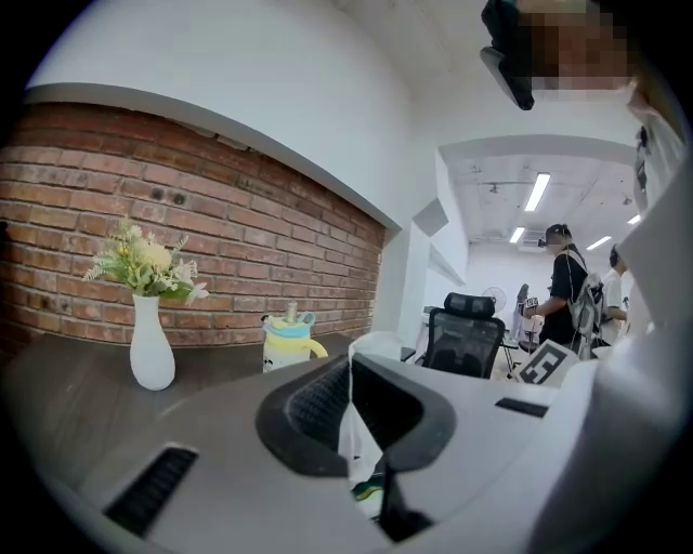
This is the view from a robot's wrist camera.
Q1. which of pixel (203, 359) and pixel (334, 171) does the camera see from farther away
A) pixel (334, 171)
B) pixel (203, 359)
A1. A

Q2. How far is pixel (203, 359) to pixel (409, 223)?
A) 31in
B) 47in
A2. B

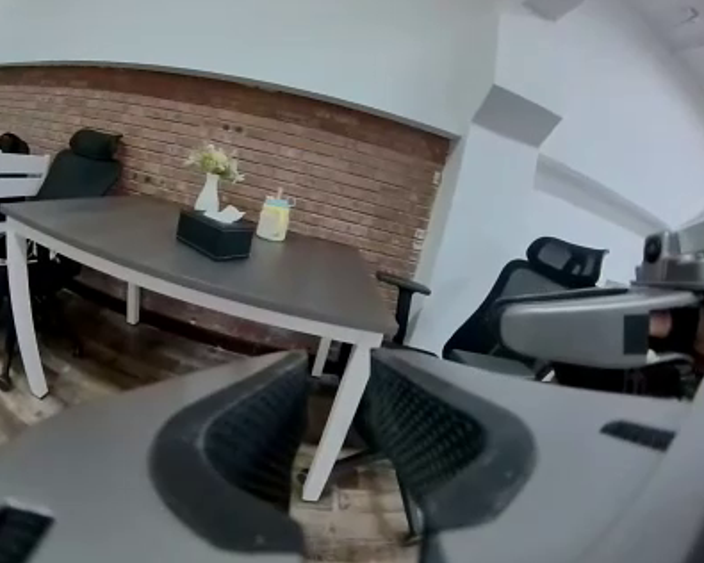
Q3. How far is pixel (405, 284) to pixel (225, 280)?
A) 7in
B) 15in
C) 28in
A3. C

